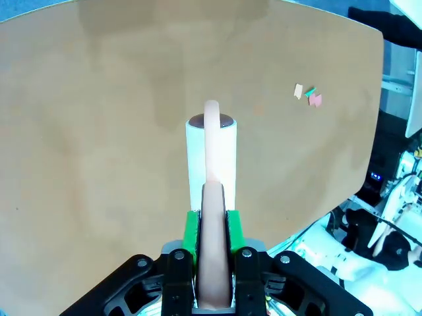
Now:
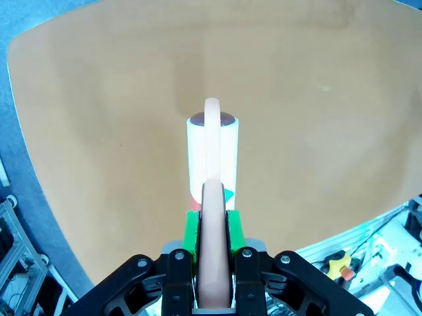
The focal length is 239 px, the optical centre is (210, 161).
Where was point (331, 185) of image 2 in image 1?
[248, 216]
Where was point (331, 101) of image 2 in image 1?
[249, 134]
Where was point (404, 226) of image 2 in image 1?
[327, 230]
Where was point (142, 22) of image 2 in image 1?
[25, 57]
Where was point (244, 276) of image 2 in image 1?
on the gripper
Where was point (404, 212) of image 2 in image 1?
[326, 216]
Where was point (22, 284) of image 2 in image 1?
out of view
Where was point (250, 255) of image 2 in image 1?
on the gripper
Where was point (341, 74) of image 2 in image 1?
[263, 103]
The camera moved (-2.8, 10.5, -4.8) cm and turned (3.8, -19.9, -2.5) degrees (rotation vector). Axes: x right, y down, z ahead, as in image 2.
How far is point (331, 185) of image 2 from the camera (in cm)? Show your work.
In image 1: (248, 216)
Lens distortion: too large to triangulate
Depth ~ 49.4 cm
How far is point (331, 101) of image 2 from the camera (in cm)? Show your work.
In image 1: (249, 134)
Lens distortion: too large to triangulate
Depth ~ 42.6 cm
